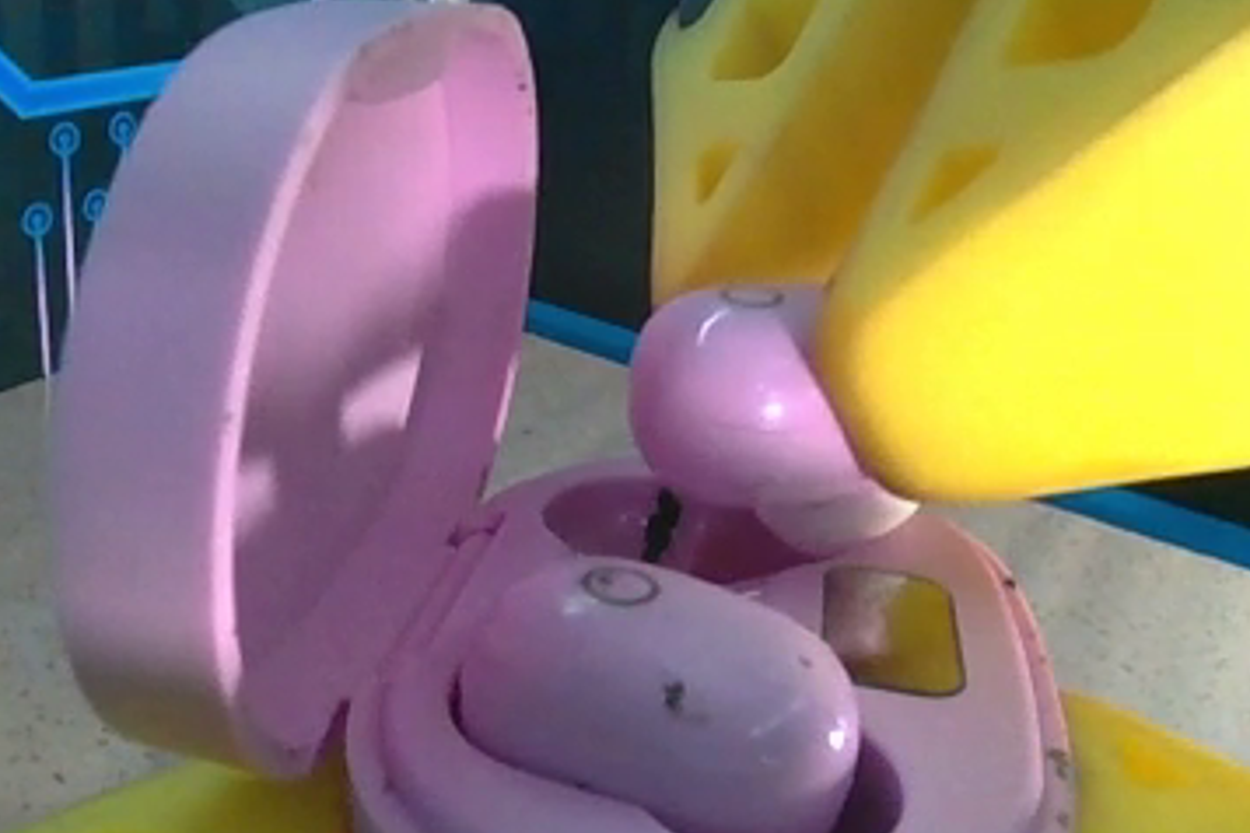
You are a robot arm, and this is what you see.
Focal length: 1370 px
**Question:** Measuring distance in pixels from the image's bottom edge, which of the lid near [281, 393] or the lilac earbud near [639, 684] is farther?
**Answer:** the lid

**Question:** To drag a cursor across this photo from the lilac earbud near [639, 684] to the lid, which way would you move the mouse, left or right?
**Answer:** left

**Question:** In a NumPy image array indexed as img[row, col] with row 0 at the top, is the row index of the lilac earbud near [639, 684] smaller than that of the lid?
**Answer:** no

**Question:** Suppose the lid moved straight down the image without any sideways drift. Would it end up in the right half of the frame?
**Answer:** no

